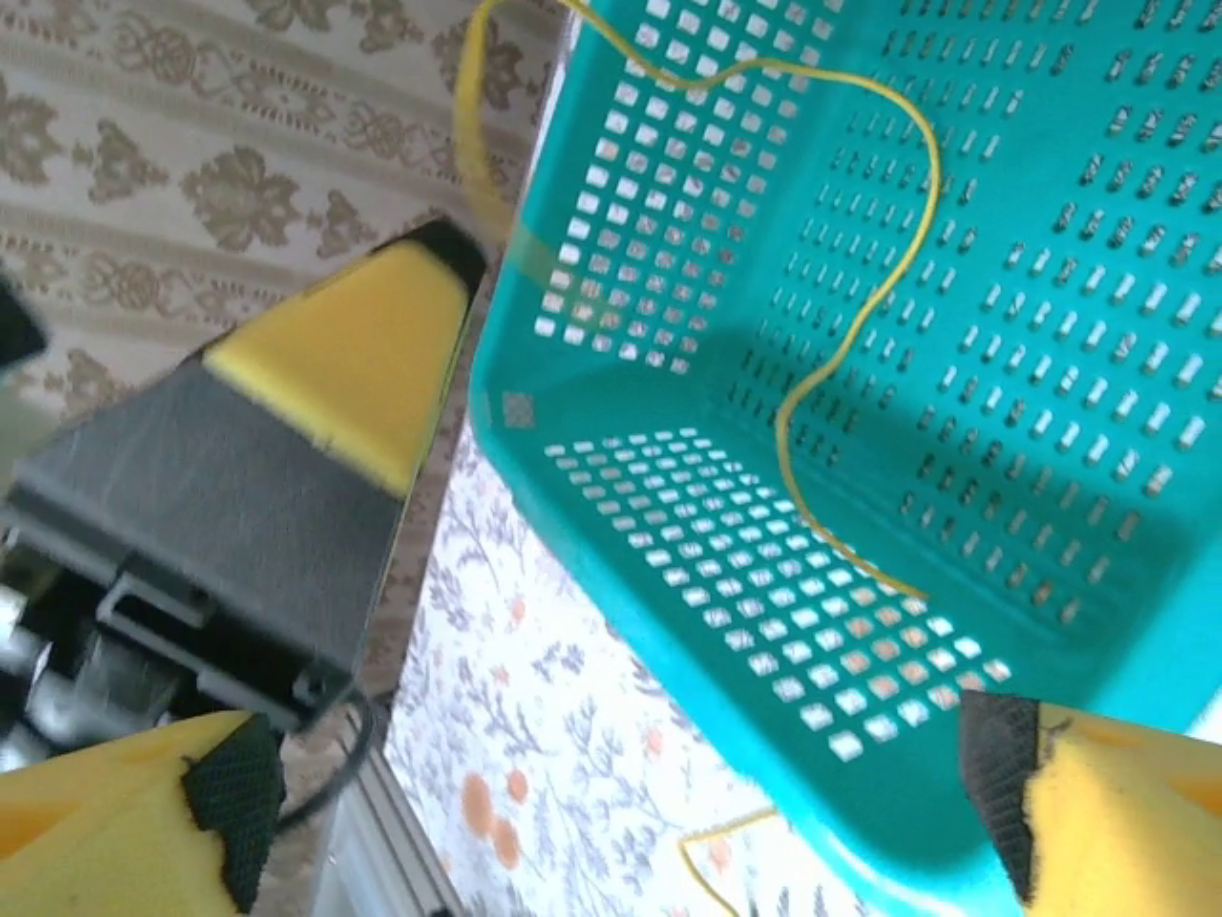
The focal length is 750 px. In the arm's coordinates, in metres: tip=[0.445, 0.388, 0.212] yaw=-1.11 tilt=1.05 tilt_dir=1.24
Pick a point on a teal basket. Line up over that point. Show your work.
Teal basket: at (1012, 440)
Spot straight below the gripper: (1141, 666)
Offset right in the picture ≈ -0.024 m
Offset up in the picture ≈ 0.071 m
Picture right, in the arm's axes = (cos(yaw), sin(yaw)) = (cos(-1.11), sin(-1.11)) = (0.445, -0.896)
Picture up, in the arm's axes = (-sin(yaw), cos(yaw)) = (0.896, 0.445)
Move = offset right × picture right + offset up × picture up = -0.024 × (0.445, -0.896) + 0.071 × (0.896, 0.445) = (0.053, 0.053) m
New position = tip + move = (0.445, 0.388) + (0.053, 0.053) = (0.498, 0.441) m
Length of the move = √(0.053² + 0.053²) = 0.075 m
Lined up already (within 0.02 m)? 0.075 ≥ 0.02, so no
